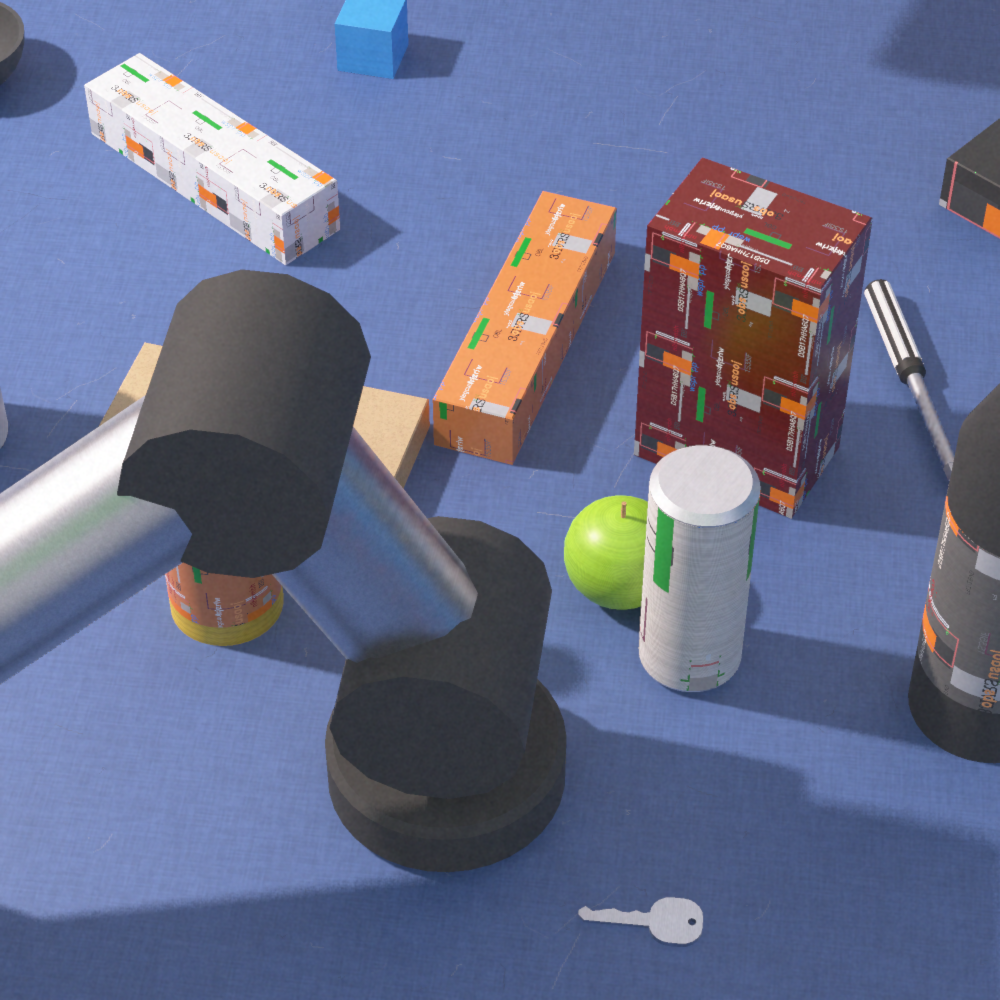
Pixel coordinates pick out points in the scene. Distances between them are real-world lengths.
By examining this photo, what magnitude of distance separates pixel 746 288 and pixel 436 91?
42.1cm

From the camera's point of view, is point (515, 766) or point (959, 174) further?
point (959, 174)

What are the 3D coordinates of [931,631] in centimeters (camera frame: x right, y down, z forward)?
(21.0, 6.4, 118.8)

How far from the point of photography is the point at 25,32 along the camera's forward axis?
5.351 ft

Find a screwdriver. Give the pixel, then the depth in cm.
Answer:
[908, 363], 139.3 cm

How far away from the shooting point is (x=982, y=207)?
1484 mm

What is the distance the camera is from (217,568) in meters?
1.045

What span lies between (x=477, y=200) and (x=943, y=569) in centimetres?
47.5

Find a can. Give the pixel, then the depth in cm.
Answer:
[697, 567], 117.6 cm

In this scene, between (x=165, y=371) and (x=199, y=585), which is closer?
(x=165, y=371)

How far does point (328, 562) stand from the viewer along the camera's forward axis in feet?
3.467

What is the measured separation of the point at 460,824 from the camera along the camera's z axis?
1.153 m

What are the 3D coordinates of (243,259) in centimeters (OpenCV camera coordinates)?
(-15.5, -14.5, 147.7)

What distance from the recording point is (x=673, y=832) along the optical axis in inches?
46.94

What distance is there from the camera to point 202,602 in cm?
124.8

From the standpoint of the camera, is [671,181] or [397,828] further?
[671,181]

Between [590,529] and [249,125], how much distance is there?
398mm

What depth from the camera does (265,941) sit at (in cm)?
115.0

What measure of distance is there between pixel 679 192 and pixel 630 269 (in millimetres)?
214
